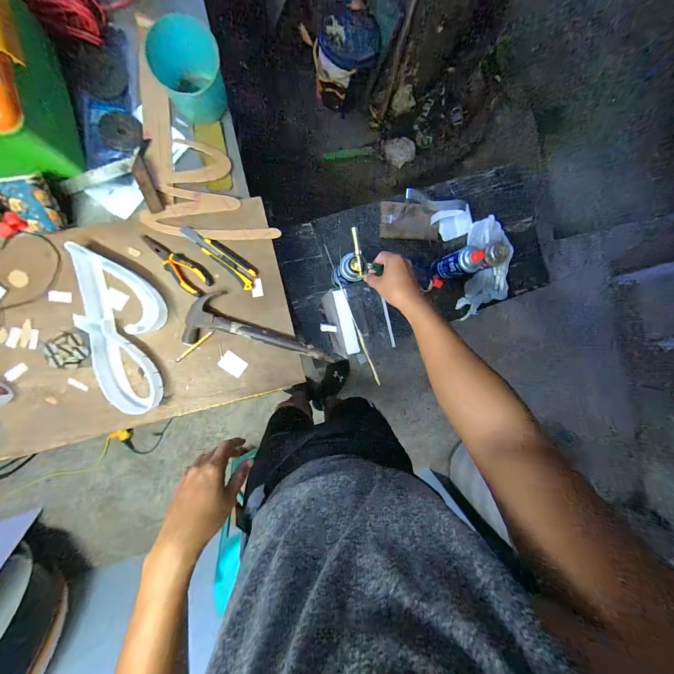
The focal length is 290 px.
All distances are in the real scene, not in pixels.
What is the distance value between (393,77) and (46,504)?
7.238 feet

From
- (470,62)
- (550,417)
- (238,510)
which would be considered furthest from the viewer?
(470,62)

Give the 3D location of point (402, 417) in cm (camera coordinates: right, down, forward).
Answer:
(33.4, 40.8, 147.1)

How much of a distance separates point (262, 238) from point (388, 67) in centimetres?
100.6

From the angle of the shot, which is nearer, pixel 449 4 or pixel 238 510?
pixel 238 510

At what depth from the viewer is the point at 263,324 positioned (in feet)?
2.106

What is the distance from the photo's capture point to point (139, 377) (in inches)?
23.68

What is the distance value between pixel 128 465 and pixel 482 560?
1547 mm

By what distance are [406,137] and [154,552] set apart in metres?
1.590

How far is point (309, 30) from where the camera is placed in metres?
1.042

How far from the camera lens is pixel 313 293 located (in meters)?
0.838

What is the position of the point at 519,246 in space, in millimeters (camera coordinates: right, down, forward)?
(608, -301, 961)

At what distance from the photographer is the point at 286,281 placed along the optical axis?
0.820 m

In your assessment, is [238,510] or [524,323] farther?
[524,323]

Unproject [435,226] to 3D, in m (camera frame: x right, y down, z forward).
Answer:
(0.296, -0.331, 0.864)

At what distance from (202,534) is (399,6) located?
1525mm

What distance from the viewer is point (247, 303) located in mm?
633

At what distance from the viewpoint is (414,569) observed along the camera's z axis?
0.797 feet

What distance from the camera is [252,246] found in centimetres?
61.8

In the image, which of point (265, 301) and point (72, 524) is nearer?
point (265, 301)

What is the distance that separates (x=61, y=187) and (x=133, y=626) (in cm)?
72.9

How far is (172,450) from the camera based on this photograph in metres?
1.329

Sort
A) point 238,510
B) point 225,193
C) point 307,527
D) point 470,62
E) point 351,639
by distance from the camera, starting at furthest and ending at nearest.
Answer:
point 470,62 → point 225,193 → point 238,510 → point 307,527 → point 351,639
